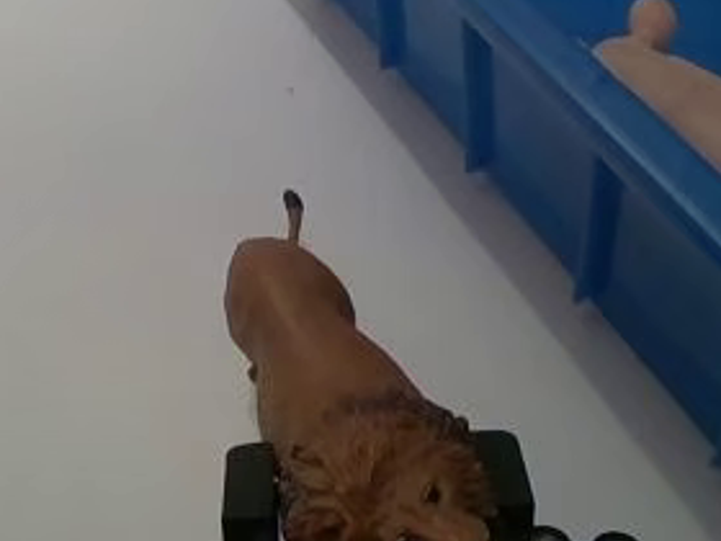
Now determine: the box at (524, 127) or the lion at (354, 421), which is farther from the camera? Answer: the box
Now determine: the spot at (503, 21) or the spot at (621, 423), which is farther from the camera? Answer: the spot at (621, 423)
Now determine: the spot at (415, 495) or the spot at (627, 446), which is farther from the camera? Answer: the spot at (627, 446)
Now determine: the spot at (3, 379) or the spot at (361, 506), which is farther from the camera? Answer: the spot at (3, 379)
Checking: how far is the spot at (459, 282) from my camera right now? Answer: 0.233 m
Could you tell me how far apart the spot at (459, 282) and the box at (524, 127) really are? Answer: 0.039 m
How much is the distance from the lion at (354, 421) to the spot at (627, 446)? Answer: 0.070 m
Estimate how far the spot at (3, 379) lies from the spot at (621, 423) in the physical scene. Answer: 0.131 m
